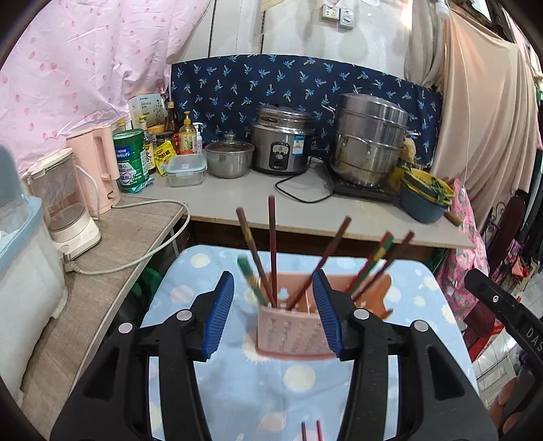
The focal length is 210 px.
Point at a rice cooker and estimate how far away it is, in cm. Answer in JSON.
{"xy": [281, 130], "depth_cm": 70.1}
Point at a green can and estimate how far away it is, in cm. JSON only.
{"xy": [131, 156], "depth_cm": 54.7}
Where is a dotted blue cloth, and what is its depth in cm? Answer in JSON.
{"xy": [255, 397], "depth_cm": 22.3}
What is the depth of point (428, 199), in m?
0.561
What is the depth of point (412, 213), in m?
0.646
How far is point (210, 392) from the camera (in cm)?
22.1
